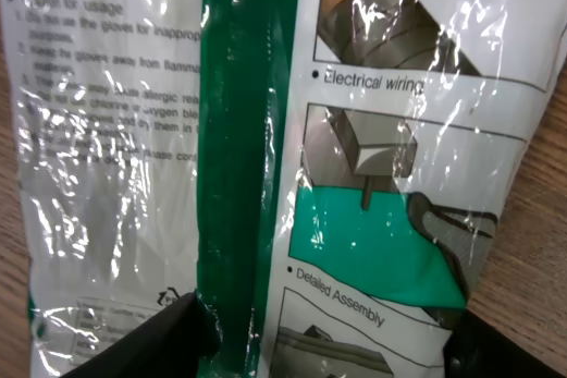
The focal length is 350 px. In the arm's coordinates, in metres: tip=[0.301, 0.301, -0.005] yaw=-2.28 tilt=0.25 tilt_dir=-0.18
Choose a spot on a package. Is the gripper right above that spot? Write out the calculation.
Package: pixel (101, 40)
Where the gripper would land: (319, 298)
Offset right in the image ≈ -0.058 m
Offset up in the image ≈ 0.070 m
Image right, in the arm's axes = (cos(yaw), sin(yaw)) = (cos(-2.28), sin(-2.28)) = (-0.651, -0.759)
Image up, in the arm's axes = (-sin(yaw), cos(yaw)) = (0.759, -0.651)
Move = offset right × image right + offset up × image up = -0.058 × (-0.651, -0.759) + 0.070 × (0.759, -0.651) = (0.091, -0.002) m
Goal = tip + move = (0.301, 0.301) + (0.091, -0.002) = (0.392, 0.299) m
Distance to move = √(0.091² + (-0.002)²) = 0.091 m
Lined up (within 0.02 m)? 0.091 ≥ 0.02, so no
